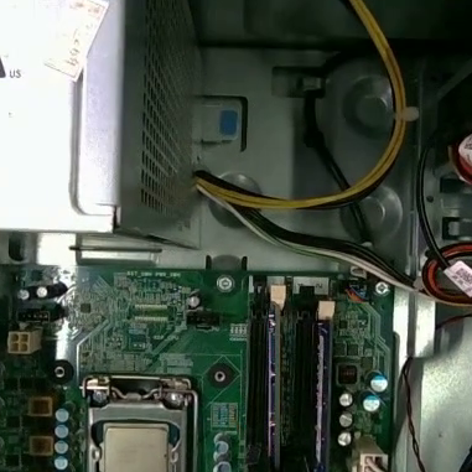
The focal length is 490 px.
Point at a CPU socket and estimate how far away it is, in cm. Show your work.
Position in the image: (140, 430)
Opposite edges: (88, 446), (196, 441)
Apparent size = √((196 - 88)² + (446 - 441)²) = 108 px
Physical size ≈ 4.9 cm
Distance from the camera = focal length × physical size / apparent size = 490 × 4.9 / 108 = 22.2 cm
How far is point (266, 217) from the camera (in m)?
0.23
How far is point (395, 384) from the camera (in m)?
0.23
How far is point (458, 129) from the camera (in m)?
0.18
